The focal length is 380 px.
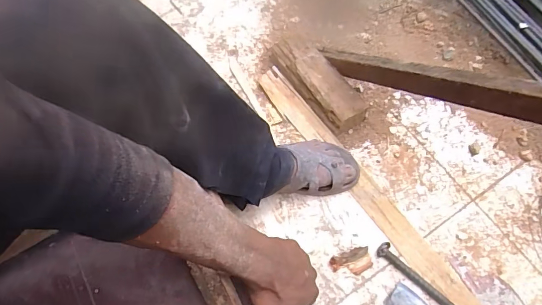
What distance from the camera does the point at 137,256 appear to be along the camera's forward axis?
1.733 feet

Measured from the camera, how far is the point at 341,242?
25.55 inches

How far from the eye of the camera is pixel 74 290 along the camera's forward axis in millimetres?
528

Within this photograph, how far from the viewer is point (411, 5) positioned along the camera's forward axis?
34.92 inches

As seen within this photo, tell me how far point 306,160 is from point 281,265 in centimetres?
25.5

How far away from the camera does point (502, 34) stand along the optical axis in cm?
83.6

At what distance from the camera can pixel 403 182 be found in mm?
704

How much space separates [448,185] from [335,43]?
0.377 meters

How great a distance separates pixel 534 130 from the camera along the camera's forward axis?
0.752 meters

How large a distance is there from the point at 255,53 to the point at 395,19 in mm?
335

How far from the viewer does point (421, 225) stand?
66.7cm

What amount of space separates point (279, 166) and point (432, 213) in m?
0.305

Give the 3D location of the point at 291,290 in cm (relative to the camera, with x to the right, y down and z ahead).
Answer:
(2.2, 15.0, 41.2)

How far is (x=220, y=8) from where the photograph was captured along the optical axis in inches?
34.35

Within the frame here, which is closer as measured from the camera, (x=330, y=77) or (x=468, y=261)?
(x=468, y=261)

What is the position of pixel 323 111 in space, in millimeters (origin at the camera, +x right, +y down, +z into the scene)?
(99, -78, 717)

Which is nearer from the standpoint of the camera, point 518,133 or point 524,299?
point 524,299

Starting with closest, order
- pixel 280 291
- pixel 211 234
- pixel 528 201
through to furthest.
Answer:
1. pixel 211 234
2. pixel 280 291
3. pixel 528 201

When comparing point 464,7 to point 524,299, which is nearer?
point 524,299

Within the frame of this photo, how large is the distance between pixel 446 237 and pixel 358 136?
237mm

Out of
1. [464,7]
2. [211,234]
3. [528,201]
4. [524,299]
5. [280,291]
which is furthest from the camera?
[464,7]

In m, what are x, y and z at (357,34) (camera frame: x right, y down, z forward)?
(0.194, -0.264, 0.850)

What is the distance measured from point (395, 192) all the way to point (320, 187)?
0.155m
